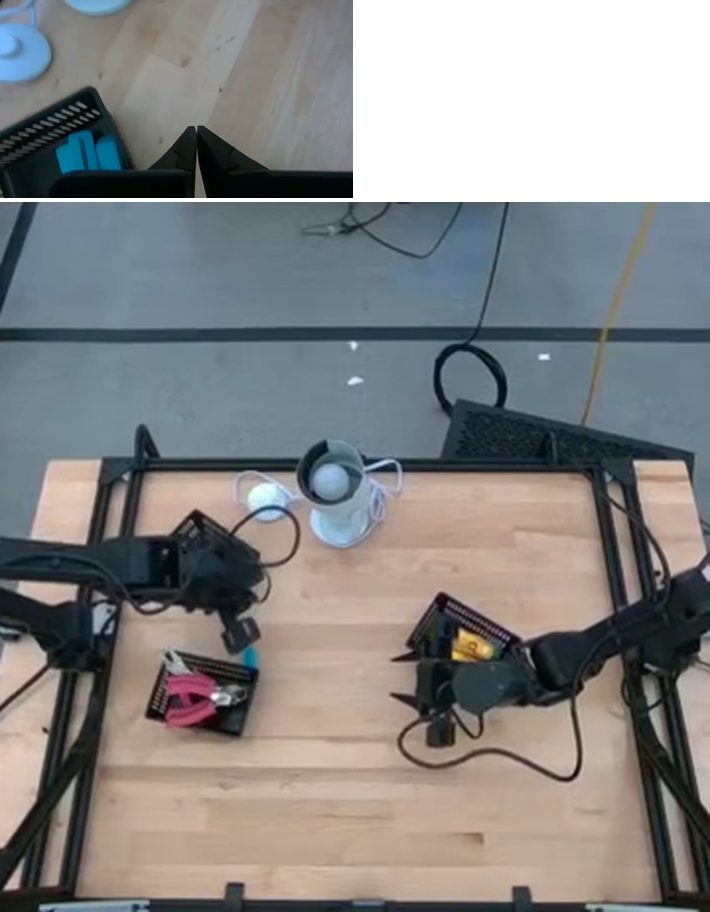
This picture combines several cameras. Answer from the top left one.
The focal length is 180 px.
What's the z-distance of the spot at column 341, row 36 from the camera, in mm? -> 197 millimeters
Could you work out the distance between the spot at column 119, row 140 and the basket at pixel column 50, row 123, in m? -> 0.060 meters
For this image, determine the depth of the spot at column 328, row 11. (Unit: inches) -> 8.0 inches
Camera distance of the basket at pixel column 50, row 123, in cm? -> 15.2 centimeters
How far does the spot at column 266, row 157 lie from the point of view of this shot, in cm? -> 17.3 centimeters
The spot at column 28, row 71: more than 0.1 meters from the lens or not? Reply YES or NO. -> YES
